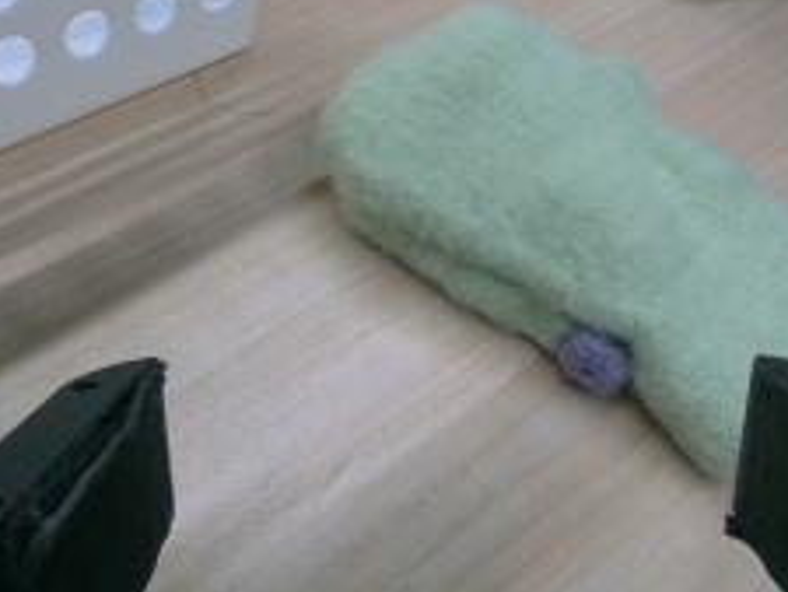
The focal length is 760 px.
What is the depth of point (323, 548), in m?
0.12
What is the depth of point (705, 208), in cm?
15.4
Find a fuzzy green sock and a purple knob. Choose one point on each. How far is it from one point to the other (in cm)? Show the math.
Fuzzy green sock: pixel (583, 222), depth ≈ 14.0 cm
Purple knob: pixel (593, 355), depth ≈ 14.2 cm
Gap across the image ≈ 2.5 cm
Depth gap = 14.2 − 14.0 = 0.2 cm
Distance = √(gap across the image² + depth gap²) = √(2.5² + 0.2²) = 2.5 cm
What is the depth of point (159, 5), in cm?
14.6
